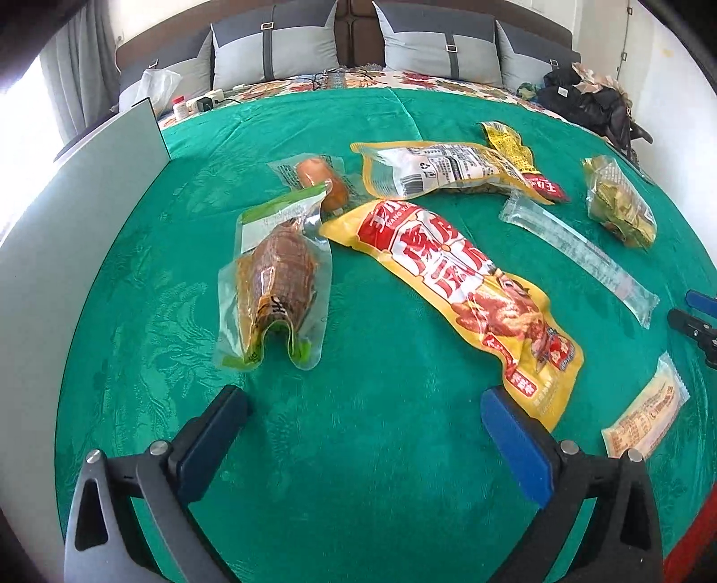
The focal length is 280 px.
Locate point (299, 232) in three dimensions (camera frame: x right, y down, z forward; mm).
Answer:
(-33, -40, 139)

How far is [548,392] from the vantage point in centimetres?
9.5

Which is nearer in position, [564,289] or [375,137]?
[564,289]

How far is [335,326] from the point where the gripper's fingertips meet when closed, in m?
0.029

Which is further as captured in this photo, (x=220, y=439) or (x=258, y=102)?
(x=258, y=102)

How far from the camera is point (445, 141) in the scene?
24.8 cm

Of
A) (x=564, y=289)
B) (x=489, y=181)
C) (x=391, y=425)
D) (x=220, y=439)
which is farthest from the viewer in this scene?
(x=489, y=181)

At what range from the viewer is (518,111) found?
380mm

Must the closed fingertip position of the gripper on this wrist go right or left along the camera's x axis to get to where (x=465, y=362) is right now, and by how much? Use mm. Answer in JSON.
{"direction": "right", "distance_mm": 48}

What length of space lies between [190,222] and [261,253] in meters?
0.113

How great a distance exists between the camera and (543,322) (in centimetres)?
10.8

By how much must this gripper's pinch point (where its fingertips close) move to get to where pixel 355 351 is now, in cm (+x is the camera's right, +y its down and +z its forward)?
(-0.2, -1.5, -0.7)

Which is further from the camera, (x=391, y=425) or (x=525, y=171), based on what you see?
(x=525, y=171)

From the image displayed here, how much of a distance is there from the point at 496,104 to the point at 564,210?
0.377m

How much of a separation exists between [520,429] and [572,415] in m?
0.061

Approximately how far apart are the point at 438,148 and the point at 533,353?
16.9cm

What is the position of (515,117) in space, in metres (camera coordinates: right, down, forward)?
(0.274, -0.339, 0.346)

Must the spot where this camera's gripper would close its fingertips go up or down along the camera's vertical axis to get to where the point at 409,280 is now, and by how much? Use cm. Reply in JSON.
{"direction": "up", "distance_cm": 4.9}

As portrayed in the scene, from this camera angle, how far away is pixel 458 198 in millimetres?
186

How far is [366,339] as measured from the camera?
0.417 feet

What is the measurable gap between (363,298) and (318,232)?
45mm

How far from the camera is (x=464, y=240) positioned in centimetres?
13.5

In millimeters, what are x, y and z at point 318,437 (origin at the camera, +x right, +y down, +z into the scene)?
(-18, 53, 103)

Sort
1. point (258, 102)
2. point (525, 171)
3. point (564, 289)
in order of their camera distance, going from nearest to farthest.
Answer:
point (564, 289), point (525, 171), point (258, 102)

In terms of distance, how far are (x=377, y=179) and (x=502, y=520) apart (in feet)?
0.666

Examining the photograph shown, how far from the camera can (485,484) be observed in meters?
0.089

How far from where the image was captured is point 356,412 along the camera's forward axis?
0.358 ft
